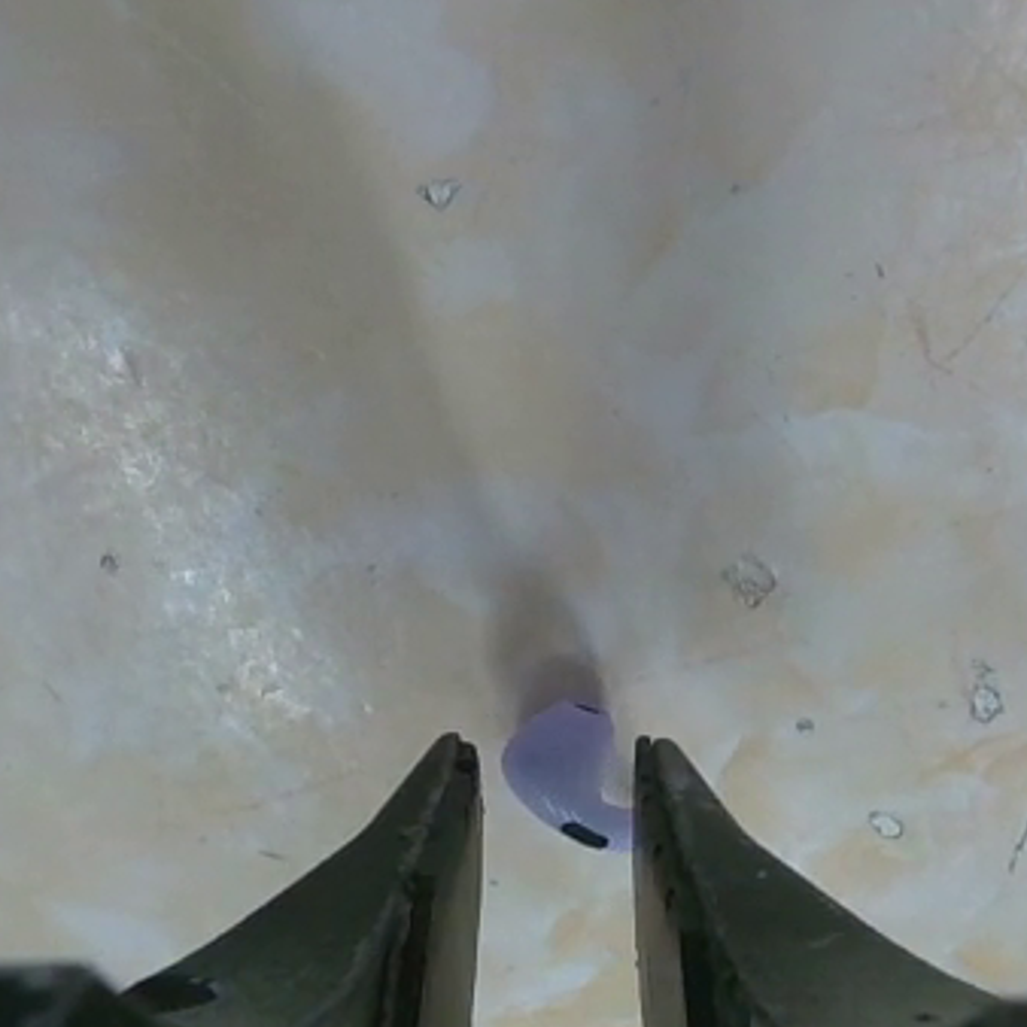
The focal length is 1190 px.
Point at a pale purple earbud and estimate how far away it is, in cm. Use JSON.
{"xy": [560, 745], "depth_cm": 16.2}
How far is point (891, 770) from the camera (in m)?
0.170
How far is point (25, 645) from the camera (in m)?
0.160
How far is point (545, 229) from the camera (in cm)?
13.3
